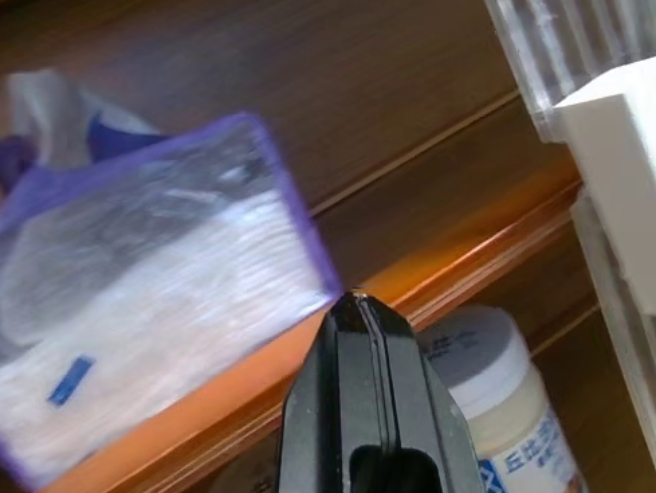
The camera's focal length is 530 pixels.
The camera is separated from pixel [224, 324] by 5 inches.
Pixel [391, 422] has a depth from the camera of 3 inches.
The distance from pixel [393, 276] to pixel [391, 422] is 3 inches.
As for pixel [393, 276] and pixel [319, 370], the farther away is pixel [393, 276].
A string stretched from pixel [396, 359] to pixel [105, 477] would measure 3 inches.
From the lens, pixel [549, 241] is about 5 inches away.
